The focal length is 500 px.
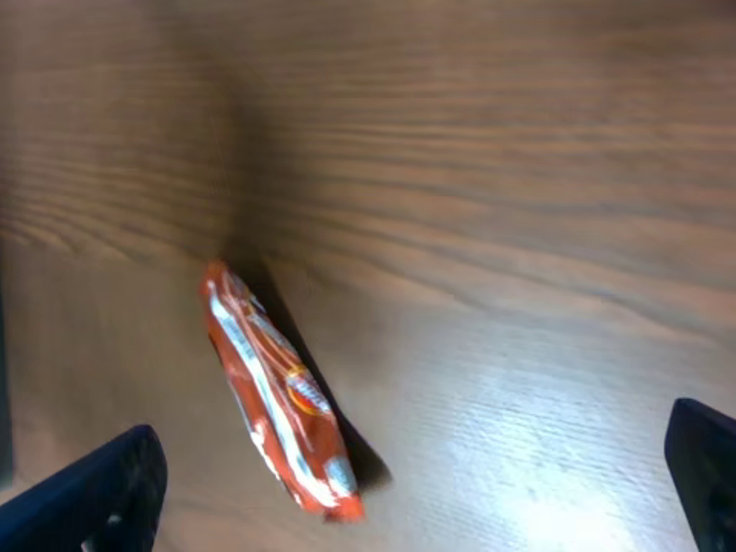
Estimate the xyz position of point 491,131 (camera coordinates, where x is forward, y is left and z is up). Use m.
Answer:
(0.230, -0.058, 0.068)

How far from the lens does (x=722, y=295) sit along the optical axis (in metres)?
0.192

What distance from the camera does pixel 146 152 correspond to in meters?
0.354

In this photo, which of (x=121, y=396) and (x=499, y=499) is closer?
(x=499, y=499)

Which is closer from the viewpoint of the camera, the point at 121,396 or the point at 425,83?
the point at 425,83

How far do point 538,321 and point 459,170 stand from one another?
82 mm

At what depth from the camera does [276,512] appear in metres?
0.343

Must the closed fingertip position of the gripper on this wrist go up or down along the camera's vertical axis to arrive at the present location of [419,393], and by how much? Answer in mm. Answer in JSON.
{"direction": "down", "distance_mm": 30}

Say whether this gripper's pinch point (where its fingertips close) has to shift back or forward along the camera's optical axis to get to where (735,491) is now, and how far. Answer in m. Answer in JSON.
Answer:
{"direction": "back", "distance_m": 0.022}

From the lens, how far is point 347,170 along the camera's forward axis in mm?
273

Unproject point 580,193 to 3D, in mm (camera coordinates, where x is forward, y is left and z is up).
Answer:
(214, -94, 36)

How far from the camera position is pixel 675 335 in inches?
7.98

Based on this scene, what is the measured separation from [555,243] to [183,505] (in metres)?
0.346

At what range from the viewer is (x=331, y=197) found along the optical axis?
28.1 cm

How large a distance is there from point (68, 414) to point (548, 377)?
0.426 m

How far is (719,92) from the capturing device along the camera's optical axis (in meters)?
0.182

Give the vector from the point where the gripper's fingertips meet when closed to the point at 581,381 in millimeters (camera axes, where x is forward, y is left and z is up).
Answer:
(131, -94, -15)

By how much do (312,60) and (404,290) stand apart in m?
0.136

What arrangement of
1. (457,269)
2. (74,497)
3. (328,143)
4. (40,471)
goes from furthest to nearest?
1. (40,471)
2. (328,143)
3. (457,269)
4. (74,497)

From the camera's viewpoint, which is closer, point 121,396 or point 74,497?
point 74,497

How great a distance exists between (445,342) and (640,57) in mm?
156

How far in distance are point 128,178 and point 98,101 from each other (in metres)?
0.061

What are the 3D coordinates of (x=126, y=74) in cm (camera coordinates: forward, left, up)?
(35.2, 16.6, 13.9)

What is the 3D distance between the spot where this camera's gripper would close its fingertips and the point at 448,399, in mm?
175

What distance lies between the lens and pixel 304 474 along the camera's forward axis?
287mm

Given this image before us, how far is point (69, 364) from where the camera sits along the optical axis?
1.460 ft

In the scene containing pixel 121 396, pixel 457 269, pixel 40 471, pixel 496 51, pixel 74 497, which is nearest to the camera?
pixel 74 497
